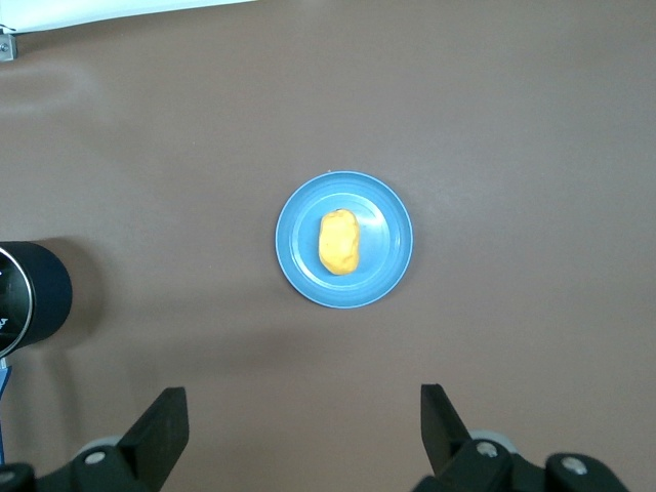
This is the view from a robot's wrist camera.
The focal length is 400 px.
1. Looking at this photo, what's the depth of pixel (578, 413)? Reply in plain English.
I'd say 58.5 centimetres.
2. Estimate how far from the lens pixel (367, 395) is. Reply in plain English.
Looks like 59.2 centimetres.
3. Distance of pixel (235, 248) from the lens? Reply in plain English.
I'd estimate 59.8 centimetres.
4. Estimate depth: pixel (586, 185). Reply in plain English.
57.4 centimetres, roughly.
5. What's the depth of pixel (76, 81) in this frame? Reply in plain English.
The camera is 59.4 centimetres from pixel (76, 81).
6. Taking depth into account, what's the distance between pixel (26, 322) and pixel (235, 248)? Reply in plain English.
28.8 centimetres
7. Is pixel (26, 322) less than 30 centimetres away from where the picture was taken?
no
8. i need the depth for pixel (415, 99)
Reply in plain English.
Estimated at 57.9 centimetres.
